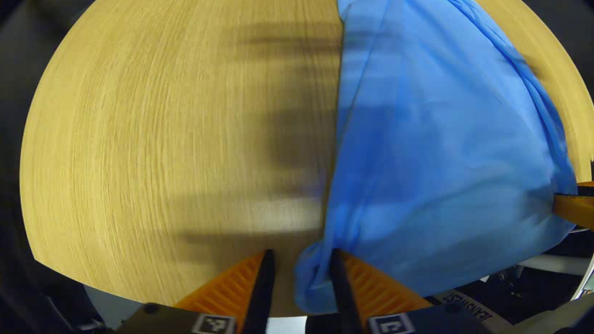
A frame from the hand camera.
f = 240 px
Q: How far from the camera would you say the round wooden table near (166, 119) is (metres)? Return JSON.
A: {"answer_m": 0.164}
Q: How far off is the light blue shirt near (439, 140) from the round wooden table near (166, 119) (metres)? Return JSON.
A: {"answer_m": 0.218}
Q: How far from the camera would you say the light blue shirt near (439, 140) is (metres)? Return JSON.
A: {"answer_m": 0.152}
